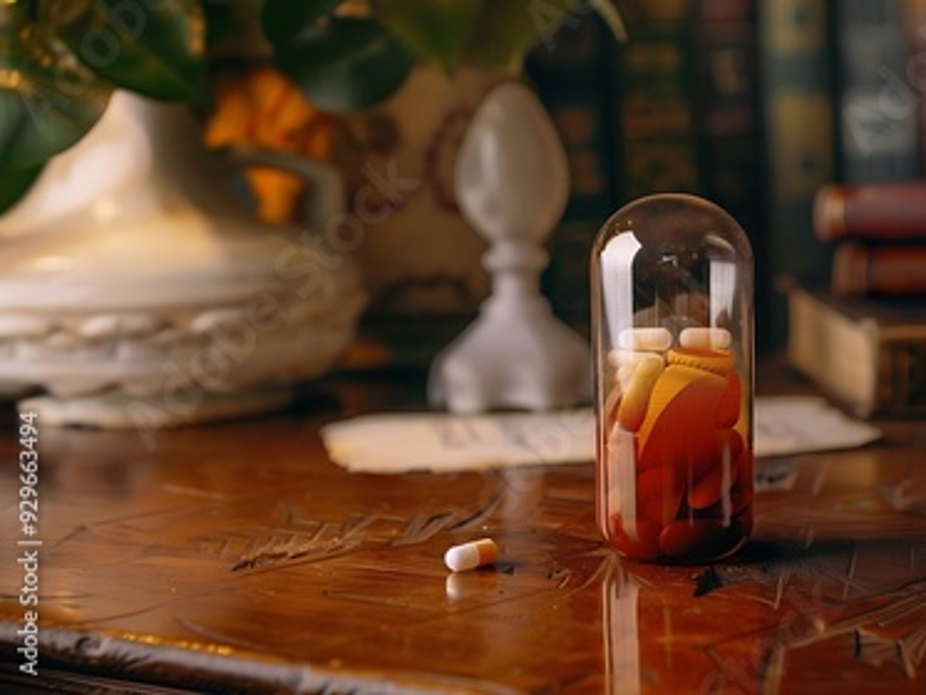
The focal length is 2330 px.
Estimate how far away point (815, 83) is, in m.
1.317
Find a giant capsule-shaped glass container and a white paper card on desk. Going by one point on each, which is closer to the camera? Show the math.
Giant capsule-shaped glass container: pixel (674, 381), depth ≈ 85.7 cm
White paper card on desk: pixel (554, 438), depth ≈ 110.5 cm
Compare the depths: 85.7 < 110.5
Closer: giant capsule-shaped glass container
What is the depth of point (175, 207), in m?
1.155
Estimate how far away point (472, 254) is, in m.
1.329
